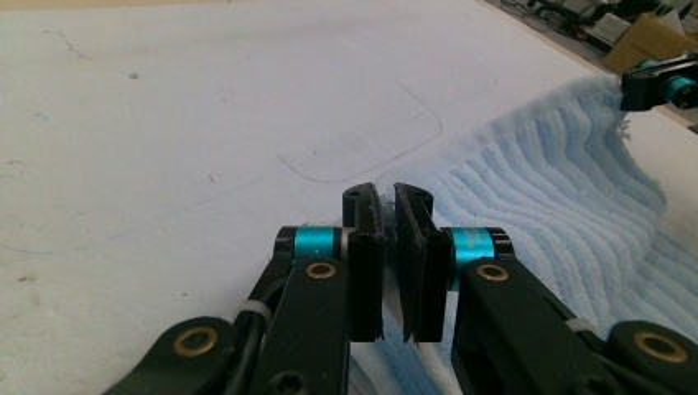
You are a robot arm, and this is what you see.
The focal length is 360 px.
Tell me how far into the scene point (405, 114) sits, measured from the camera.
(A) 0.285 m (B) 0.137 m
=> A
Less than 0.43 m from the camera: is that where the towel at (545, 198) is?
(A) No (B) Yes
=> B
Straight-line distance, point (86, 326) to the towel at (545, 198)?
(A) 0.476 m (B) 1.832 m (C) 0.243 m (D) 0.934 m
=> C
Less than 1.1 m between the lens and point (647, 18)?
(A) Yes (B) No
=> B
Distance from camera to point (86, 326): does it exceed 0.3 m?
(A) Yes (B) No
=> B
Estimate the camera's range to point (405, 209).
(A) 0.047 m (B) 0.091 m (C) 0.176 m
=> B
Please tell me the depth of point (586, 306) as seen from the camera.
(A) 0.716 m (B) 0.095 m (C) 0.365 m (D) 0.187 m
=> D
